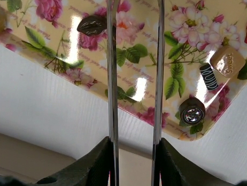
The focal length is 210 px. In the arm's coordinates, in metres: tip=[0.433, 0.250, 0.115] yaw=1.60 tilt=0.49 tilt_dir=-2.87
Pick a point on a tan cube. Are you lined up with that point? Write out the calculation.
Tan cube: at (227, 61)
Where the gripper would land: (146, 100)
Gap right in the image ≈ 0.076 m
Gap up in the image ≈ 0.047 m
Image right, in the arm's axes = (cos(yaw), sin(yaw)) = (cos(1.60), sin(1.60)) = (-0.029, 1.000)
Image up, in the arm's axes = (-sin(yaw), cos(yaw)) = (-1.000, -0.029)
Move = gap right · image right + gap up · image up = 0.076 · (-0.029, 1.000) + 0.047 · (-1.000, -0.029) = (-0.049, 0.075) m
Target = tip + move = (0.433, 0.250) + (-0.049, 0.075) = (0.384, 0.325) m
Distance to move = √((-0.049)² + 0.075²) = 0.090 m
Lined up (within 0.02 m)? 0.090 ≥ 0.02, so no
